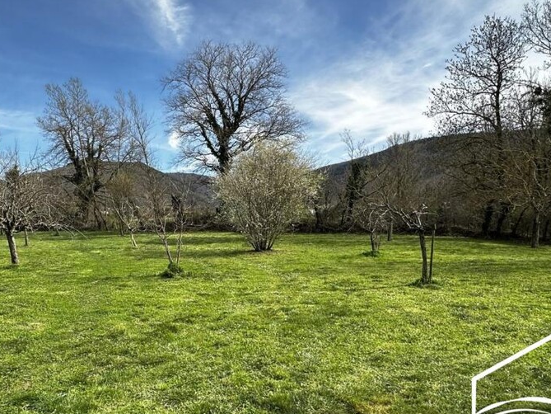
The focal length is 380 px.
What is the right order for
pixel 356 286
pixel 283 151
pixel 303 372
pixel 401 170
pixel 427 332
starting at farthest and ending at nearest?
pixel 401 170 → pixel 283 151 → pixel 356 286 → pixel 427 332 → pixel 303 372

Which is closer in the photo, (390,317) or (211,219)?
(390,317)

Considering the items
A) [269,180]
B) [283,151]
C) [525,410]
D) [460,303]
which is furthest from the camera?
[283,151]

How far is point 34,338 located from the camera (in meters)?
4.24

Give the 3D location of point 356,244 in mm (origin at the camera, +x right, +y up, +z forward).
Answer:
(3111, -1600, 16468)

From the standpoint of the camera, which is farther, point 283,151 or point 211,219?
point 211,219

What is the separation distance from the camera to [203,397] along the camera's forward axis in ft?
10.2

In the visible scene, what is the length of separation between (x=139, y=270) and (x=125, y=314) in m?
4.09

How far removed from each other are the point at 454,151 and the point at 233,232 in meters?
12.4

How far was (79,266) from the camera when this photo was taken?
9.71 metres

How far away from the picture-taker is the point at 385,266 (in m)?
10.3

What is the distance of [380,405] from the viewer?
10.4ft

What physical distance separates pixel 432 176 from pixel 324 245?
979cm

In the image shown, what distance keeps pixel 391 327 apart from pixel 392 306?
1.12 meters

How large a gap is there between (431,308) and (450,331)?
1050 millimetres

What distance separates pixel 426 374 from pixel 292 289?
3.84m

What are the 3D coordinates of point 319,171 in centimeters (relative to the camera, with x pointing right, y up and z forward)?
(226, 201, 2325)

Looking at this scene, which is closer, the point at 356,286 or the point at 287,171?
the point at 356,286

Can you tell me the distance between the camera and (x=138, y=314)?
5463mm

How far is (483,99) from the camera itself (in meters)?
20.2

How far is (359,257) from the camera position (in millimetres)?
12058

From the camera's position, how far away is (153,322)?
16.7 feet

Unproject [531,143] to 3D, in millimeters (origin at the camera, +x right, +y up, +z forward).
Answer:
(9851, 2434, 17414)
